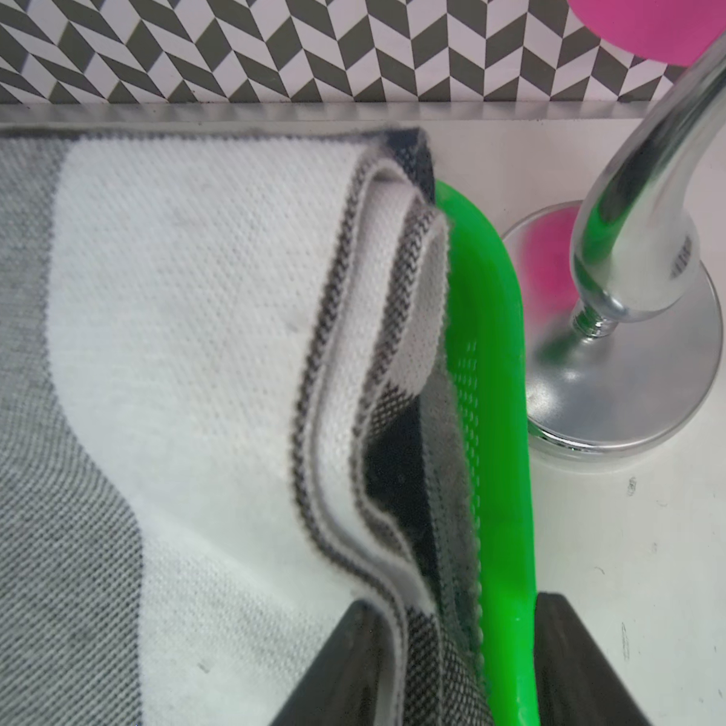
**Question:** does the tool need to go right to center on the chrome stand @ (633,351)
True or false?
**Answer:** True.

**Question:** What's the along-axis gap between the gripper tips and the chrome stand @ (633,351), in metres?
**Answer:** 0.158

